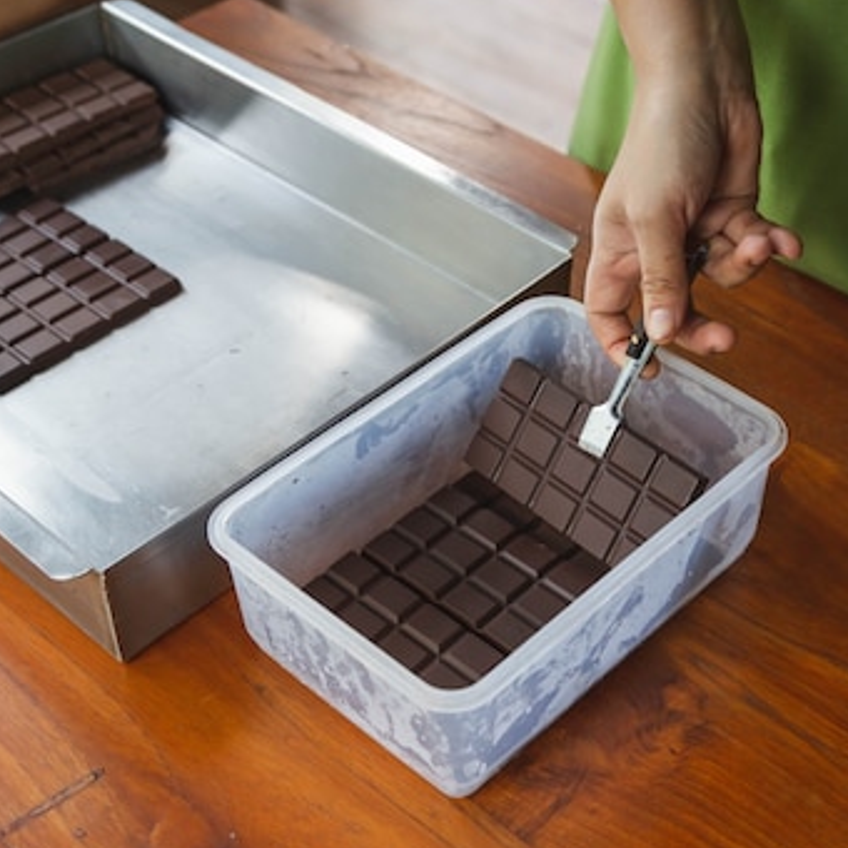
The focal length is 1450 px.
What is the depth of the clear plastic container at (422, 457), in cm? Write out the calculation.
Endpoints: (319, 698), (696, 365)
Real size ≈ 29.5 cm
Apparent size = √((696 - 319)² + (698 - 365)²) = 503 px
Distance = focal length × real size / apparent size = 1450 × 29.5 / 503 = 85.0 cm
